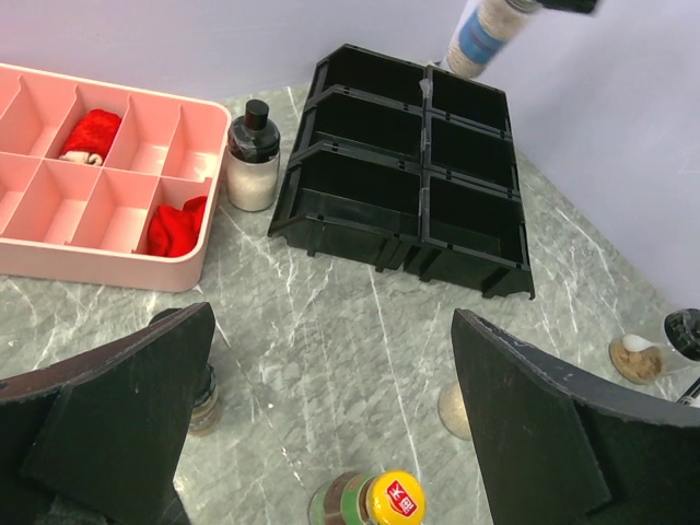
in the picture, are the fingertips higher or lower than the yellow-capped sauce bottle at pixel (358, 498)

higher

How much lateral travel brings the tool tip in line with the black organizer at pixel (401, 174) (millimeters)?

right: 70 mm

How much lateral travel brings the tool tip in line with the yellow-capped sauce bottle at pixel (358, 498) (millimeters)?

right: 12 mm

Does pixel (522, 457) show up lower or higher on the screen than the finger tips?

lower

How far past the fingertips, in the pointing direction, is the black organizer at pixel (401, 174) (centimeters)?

36.2 cm

